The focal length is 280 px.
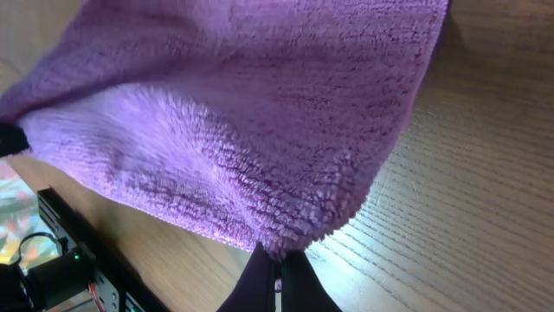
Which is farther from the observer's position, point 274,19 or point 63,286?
point 63,286

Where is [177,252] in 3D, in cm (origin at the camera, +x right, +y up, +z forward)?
(-11.3, -11.3, 32.4)

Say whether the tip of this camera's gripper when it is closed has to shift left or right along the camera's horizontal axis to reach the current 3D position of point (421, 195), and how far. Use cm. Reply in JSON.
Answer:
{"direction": "right", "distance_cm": 8.6}

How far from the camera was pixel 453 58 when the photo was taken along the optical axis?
0.465 feet

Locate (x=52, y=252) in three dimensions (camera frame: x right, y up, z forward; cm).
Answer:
(-36.3, -16.0, 45.5)

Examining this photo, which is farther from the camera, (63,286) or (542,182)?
(63,286)

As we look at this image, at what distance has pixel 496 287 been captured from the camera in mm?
150

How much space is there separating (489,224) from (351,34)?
0.129 metres

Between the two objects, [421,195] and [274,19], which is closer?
[421,195]

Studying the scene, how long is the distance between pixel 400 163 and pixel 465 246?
0.187 feet

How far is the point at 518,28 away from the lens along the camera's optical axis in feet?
0.414

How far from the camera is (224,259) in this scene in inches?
10.90

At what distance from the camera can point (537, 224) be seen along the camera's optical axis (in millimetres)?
136

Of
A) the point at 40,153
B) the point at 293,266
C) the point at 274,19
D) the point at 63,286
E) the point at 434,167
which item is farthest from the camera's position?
the point at 63,286

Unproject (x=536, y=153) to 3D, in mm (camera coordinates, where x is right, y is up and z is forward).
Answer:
(123, 0, 131)

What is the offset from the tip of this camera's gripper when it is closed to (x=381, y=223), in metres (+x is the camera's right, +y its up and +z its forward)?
(0.069, -0.009, 0.085)

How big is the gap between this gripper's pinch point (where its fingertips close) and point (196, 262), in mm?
243

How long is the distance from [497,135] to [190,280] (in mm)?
314

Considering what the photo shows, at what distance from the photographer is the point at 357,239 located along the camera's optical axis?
192 mm

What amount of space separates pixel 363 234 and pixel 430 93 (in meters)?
0.097

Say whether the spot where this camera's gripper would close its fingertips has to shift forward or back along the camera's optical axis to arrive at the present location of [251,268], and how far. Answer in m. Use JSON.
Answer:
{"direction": "back", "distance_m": 0.024}

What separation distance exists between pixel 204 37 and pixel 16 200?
1.242 m

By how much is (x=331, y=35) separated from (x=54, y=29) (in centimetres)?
41.7

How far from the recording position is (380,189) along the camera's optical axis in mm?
176

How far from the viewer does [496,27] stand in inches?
5.12

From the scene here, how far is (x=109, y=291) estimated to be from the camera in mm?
388

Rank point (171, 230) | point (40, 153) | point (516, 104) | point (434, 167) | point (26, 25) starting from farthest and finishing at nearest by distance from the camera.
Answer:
1. point (26, 25)
2. point (171, 230)
3. point (40, 153)
4. point (434, 167)
5. point (516, 104)
